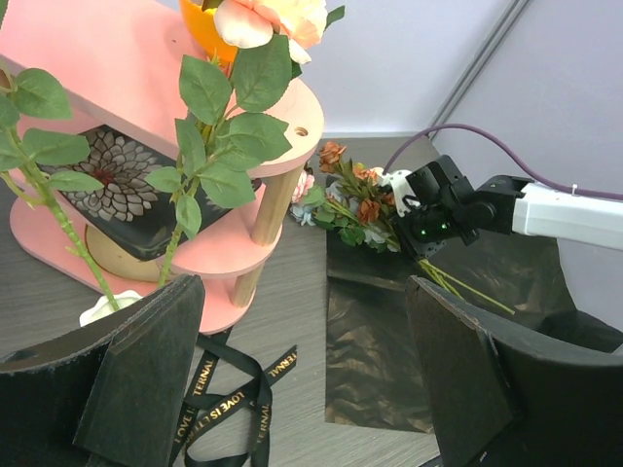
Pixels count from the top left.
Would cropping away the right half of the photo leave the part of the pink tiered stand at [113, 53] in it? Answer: yes
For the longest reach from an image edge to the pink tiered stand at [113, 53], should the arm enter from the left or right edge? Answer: right
